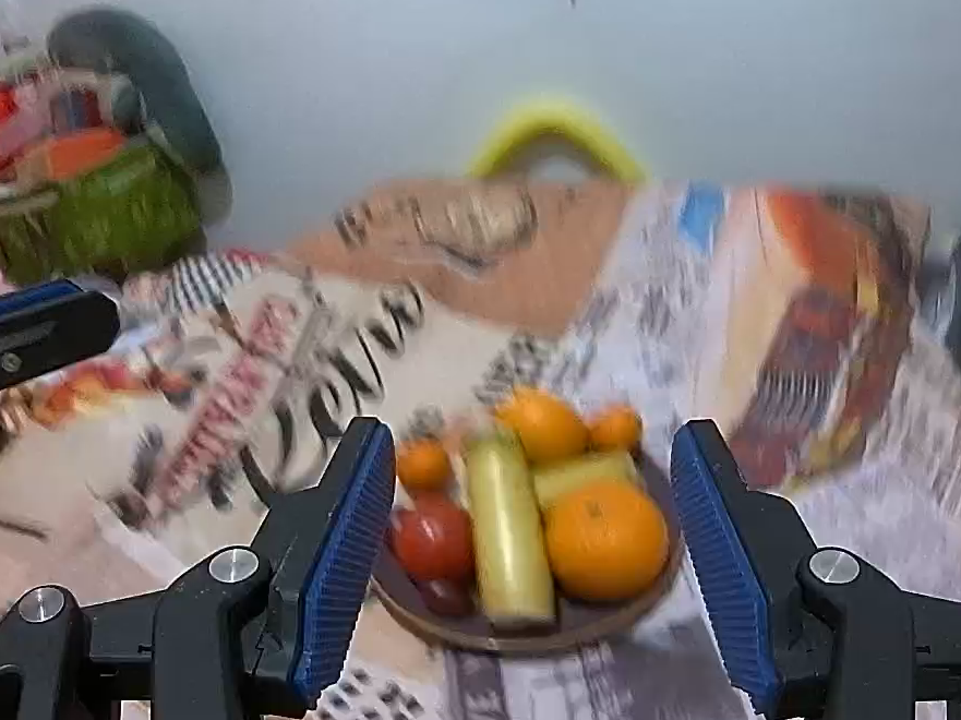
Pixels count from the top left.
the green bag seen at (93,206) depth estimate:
136.0 centimeters
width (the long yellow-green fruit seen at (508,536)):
3.7 centimeters
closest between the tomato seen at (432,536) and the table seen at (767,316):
The tomato
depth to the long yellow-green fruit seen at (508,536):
33.0 centimeters
